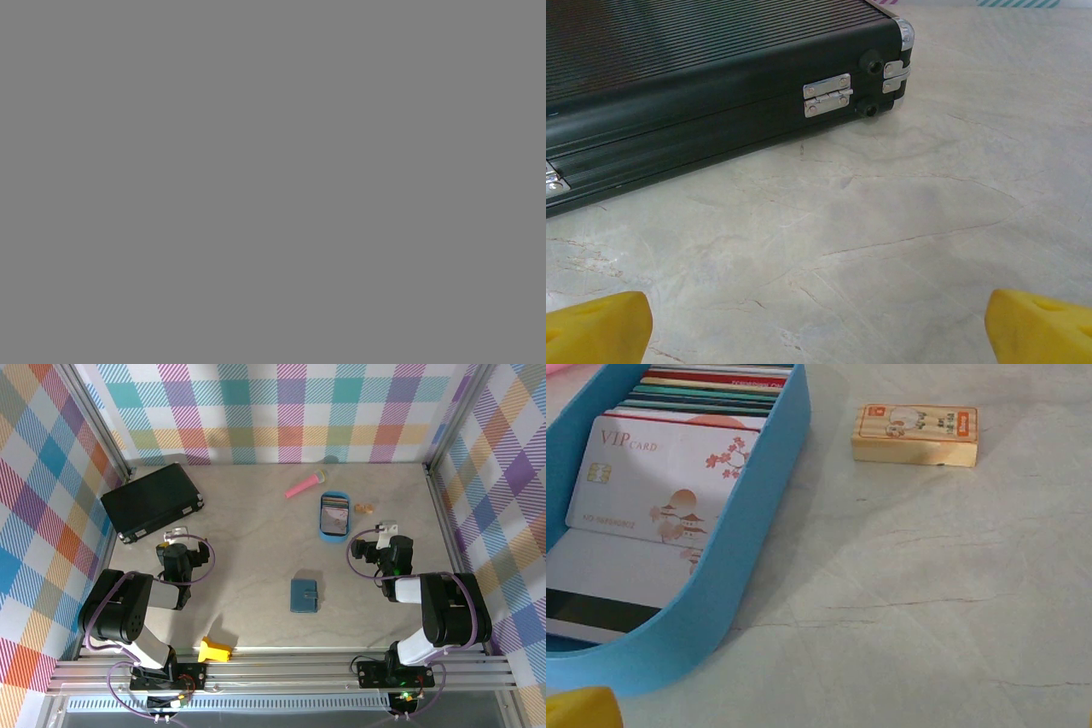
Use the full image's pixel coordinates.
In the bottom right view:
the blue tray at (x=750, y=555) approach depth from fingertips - 10 cm.
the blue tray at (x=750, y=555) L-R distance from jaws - 4 cm to the left.
